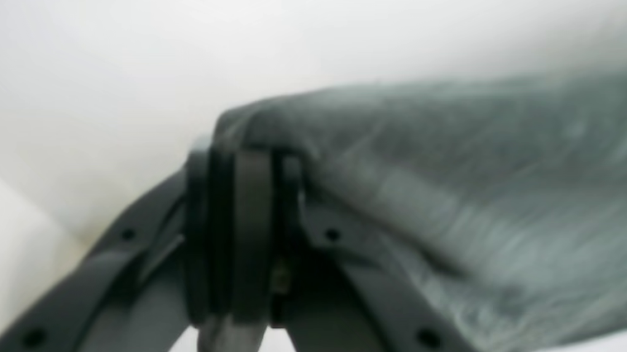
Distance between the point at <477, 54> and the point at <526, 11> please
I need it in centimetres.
7.0 centimetres

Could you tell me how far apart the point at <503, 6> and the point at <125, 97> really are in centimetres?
48.1 centimetres

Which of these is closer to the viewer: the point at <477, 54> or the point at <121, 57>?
the point at <121, 57>

